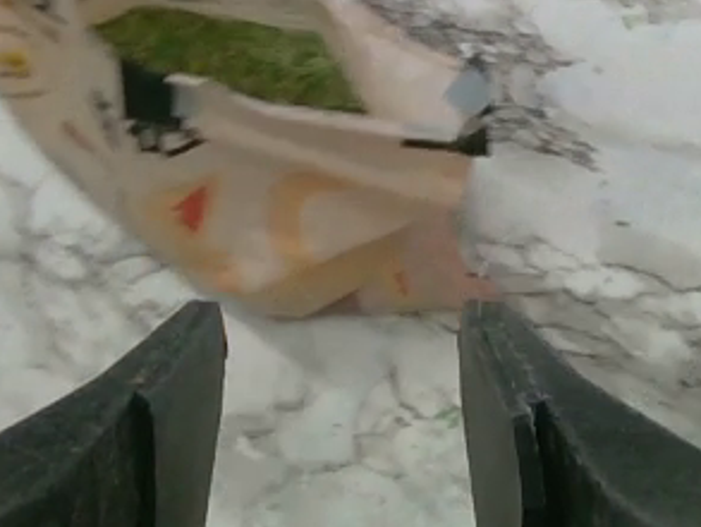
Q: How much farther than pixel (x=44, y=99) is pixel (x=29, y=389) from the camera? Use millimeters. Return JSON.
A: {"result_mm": 85}
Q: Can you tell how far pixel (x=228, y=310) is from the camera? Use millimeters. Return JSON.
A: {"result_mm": 469}
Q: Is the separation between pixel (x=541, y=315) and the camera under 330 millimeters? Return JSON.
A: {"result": false}
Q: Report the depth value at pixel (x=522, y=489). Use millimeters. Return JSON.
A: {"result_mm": 91}
